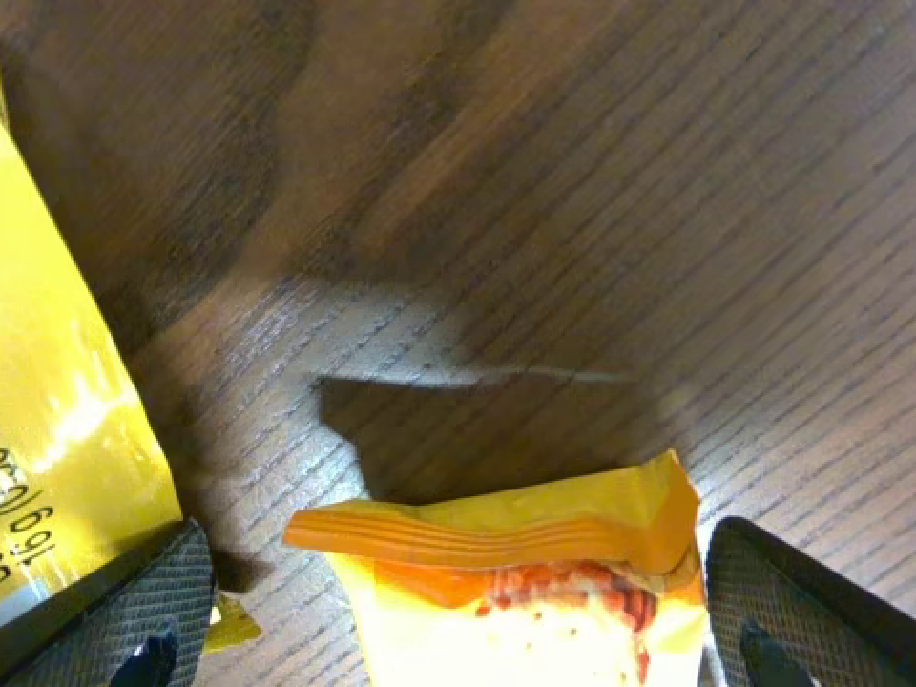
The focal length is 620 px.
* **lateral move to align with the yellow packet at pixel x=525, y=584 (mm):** 10 right
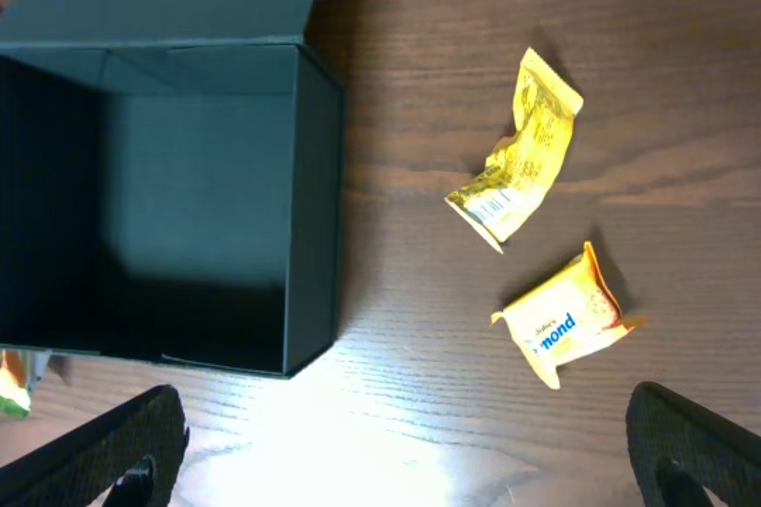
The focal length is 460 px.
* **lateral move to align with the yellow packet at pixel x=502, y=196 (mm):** 59 right
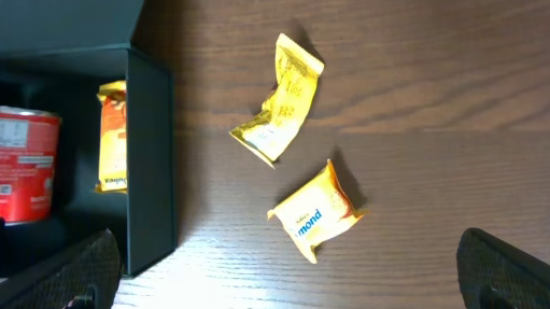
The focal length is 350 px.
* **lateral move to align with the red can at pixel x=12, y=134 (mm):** 237 left
